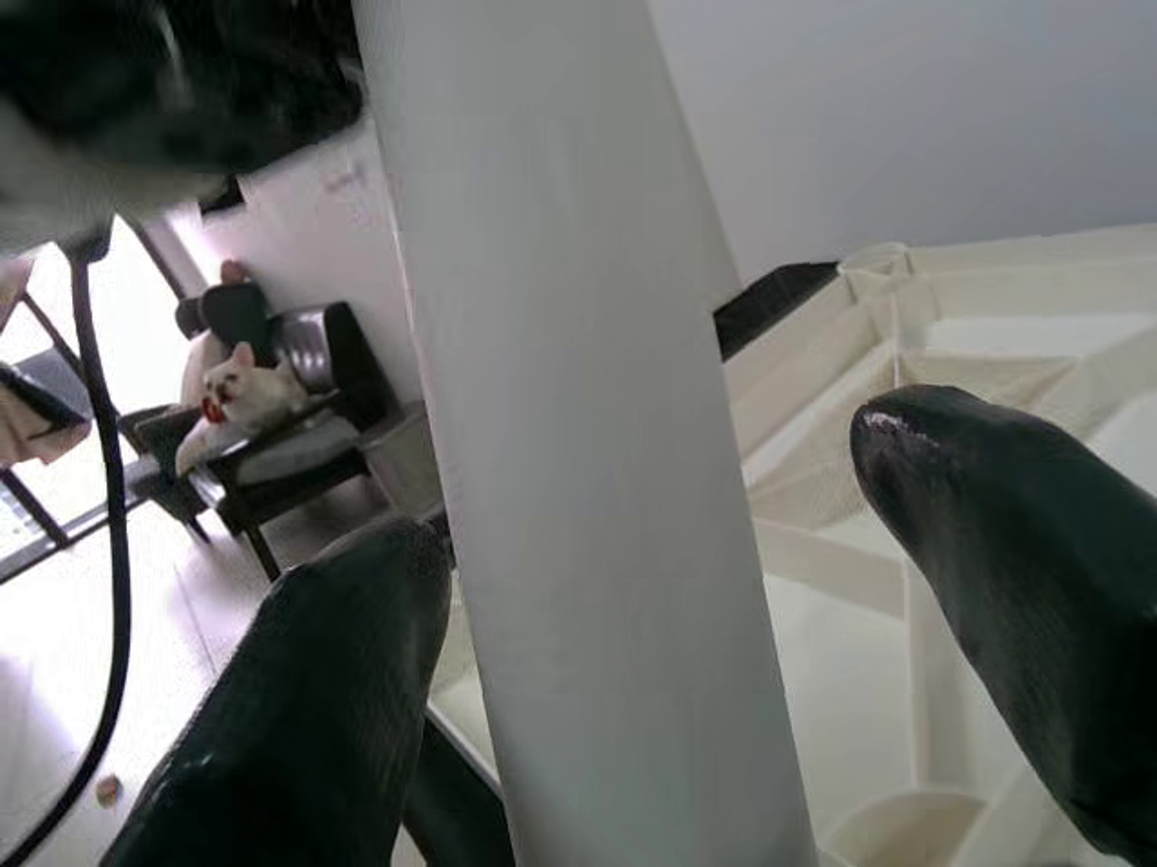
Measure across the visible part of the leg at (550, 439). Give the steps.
Physical size ≈ 3.6 cm
Edge pixels: (440, 460), (726, 407)
Size in pixels = √((726 − 440)² + (460 − 407)²) = 291 px
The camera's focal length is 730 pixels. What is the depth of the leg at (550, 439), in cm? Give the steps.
Distance = focal length × physical size / size in pixels = 730 × 3.6 / 291 = 9.0 cm
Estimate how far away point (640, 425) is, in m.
0.083
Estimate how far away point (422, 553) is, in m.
0.088
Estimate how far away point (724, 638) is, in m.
0.084
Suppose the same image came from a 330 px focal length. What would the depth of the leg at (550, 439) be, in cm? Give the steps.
Distance = focal length × physical size / size in pixels = 330 × 3.6 / 291 = 4.1 cm
